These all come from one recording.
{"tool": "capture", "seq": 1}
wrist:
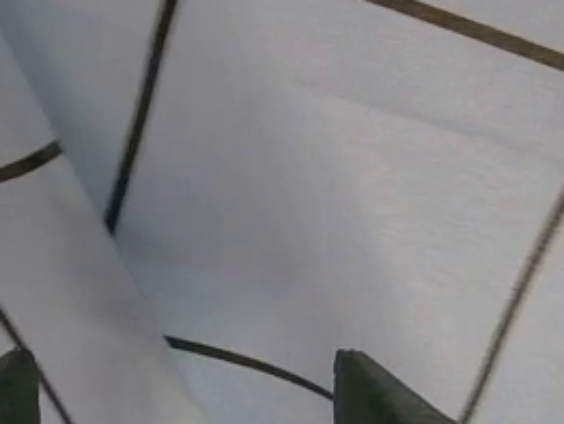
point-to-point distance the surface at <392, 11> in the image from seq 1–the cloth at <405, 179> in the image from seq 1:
3 centimeters.
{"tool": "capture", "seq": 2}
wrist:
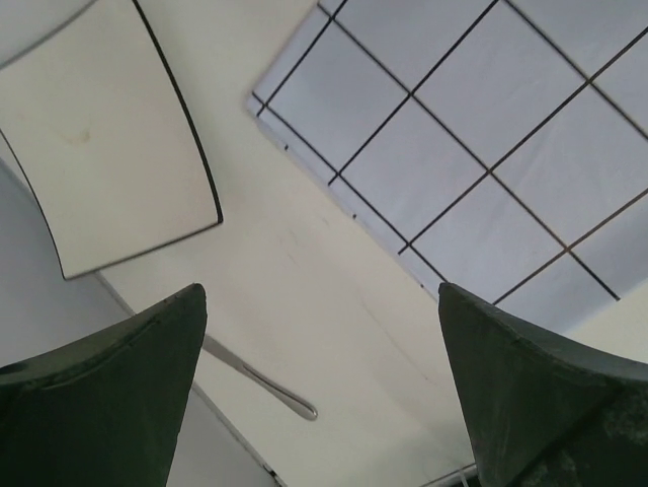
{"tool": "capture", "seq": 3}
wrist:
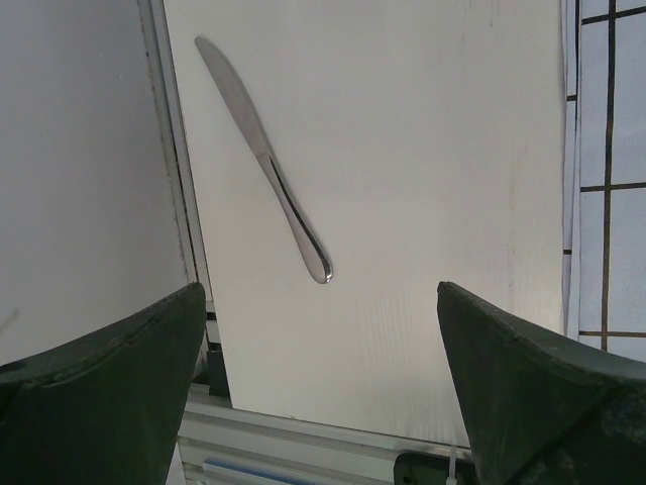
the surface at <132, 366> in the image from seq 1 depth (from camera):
18 centimeters.
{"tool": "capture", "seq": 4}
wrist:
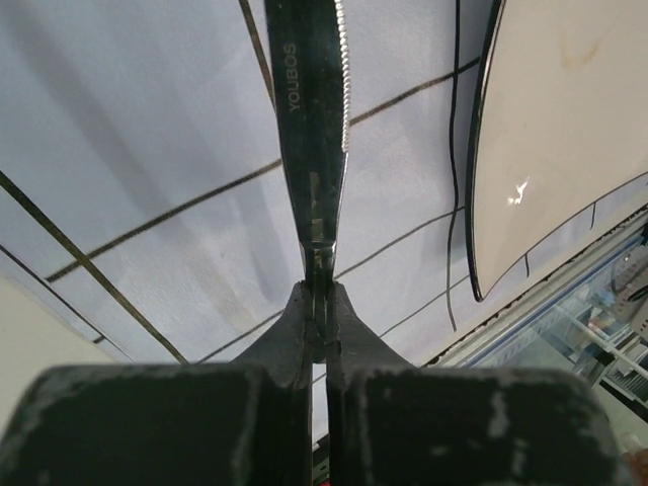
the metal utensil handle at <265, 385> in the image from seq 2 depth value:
41 centimeters.
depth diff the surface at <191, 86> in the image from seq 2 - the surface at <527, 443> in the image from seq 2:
26 centimeters.
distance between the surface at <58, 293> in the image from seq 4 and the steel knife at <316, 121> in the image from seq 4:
11 centimeters.
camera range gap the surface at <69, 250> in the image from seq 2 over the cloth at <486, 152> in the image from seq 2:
12 centimeters.
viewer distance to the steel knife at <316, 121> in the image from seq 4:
9 centimeters.
